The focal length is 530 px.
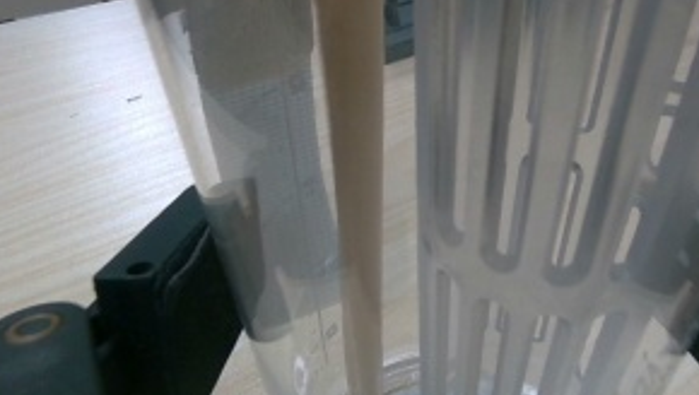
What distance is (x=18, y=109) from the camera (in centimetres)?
32.6

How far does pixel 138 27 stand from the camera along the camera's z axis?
1.376 ft

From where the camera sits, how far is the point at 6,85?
0.355m

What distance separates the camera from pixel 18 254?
227 millimetres

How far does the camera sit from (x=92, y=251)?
0.734 ft

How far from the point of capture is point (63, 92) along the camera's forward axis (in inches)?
13.42

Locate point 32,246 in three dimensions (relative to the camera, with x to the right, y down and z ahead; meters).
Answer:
(-0.128, 0.020, 0.230)

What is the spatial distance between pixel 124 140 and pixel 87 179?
33 millimetres

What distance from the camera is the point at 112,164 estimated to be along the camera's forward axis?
273 mm

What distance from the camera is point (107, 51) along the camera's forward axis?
386 millimetres

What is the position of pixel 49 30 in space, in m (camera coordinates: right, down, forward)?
(-0.234, -0.132, 0.428)

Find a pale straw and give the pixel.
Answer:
[343,114]
